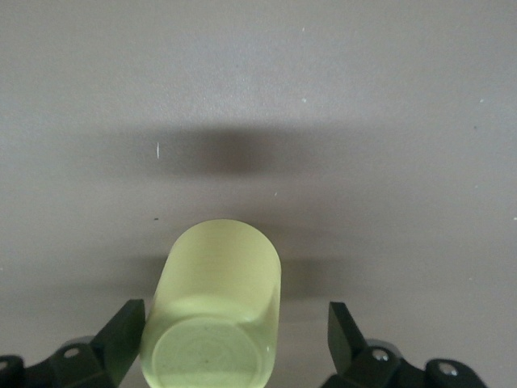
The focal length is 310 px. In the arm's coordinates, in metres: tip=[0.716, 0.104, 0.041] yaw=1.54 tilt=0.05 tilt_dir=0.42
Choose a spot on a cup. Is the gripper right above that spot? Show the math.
Cup: at (218, 299)
Spot straight below the gripper: (239, 309)
Offset right in the image: about -0.007 m
Offset up in the image: about 0.021 m
Image right, in the arm's axes = (cos(yaw), sin(yaw)) = (cos(1.54), sin(1.54)) = (0.031, 1.000)
Image up, in the arm's axes = (-sin(yaw), cos(yaw)) = (-1.000, 0.031)
Move = offset right * image right + offset up * image up = -0.007 * (0.031, 1.000) + 0.021 * (-1.000, 0.031) = (-0.021, -0.006) m
Goal = tip + move = (0.716, 0.104) + (-0.021, -0.006) = (0.695, 0.098) m
Distance to move = sqrt((-0.021)^2 + (-0.006)^2) = 0.022 m
Lined up (within 0.02 m)? 0.022 >= 0.02, so no
